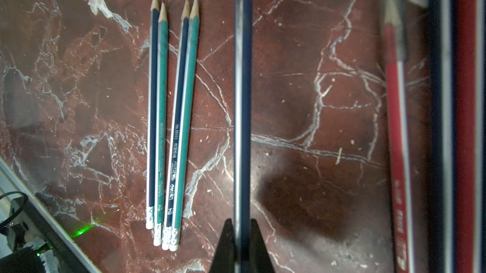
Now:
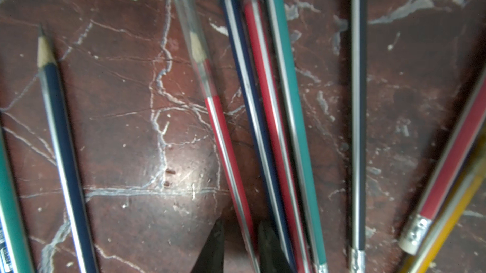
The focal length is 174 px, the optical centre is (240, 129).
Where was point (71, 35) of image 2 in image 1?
[264, 7]
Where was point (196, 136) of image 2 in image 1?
[357, 103]
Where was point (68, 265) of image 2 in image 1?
[208, 191]
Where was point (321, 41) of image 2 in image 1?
out of view
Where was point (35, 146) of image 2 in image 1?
[212, 91]
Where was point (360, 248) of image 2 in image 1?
out of view
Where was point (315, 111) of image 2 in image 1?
out of view
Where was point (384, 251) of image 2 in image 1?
out of view
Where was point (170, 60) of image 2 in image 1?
[349, 28]
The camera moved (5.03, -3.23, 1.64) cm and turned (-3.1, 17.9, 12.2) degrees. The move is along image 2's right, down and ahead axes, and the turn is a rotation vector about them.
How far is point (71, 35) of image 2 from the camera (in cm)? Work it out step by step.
Match in image 1: (264, 7)
Lens distortion: small, but non-square pixels can throw off triangulation
Estimated depth ~ 8.7 cm
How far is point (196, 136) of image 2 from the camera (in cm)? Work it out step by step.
Match in image 1: (357, 103)
Lens distortion: small
Without the rotation = (357, 103) rotated by (3.1, -17.9, -12.2) degrees = (283, 81)
Parallax in x = 283 - 196 = 87 px
Pixels from centre = 283 - 240 = 43 px
Depth = (focal length * move right - pixels from centre * move ahead) / parallax = (174 * 5.03 - 43 * 1.64) / 87 = (875.22 - 70.52) / 87 = 804.7 / 87 = 9.2 cm
